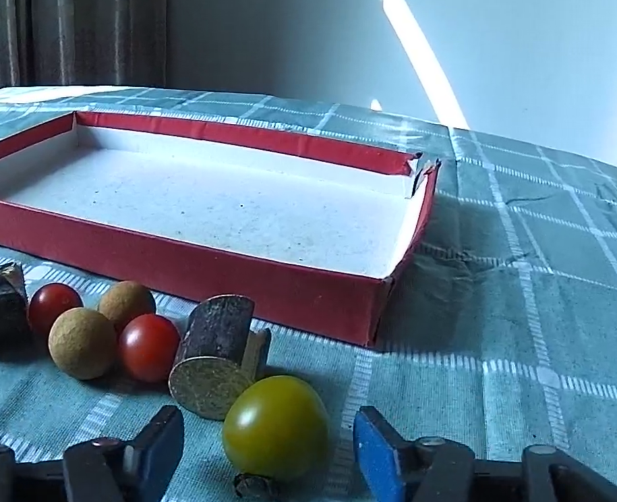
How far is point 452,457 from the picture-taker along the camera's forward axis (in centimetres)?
8.4

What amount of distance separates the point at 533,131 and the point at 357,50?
44.2 centimetres

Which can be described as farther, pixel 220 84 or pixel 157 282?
pixel 220 84

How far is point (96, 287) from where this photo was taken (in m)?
0.24

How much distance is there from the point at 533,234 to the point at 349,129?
0.840 ft

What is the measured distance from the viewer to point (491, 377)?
0.693 ft

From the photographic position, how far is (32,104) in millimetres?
569

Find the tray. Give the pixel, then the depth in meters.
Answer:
(166,252), 0.224 meters

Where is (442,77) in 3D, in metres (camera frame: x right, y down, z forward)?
(0.302, -0.389, 1.059)

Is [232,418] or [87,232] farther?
[87,232]

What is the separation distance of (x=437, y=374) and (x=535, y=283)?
120mm

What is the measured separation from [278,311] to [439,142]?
0.40 meters

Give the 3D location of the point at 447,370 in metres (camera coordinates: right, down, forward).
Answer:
(0.062, 0.052, 0.215)

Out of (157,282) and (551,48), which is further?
(551,48)

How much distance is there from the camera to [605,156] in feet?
3.06

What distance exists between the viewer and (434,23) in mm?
1015

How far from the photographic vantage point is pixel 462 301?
0.866ft

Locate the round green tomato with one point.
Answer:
(276, 438)

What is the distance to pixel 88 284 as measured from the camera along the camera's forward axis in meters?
0.25
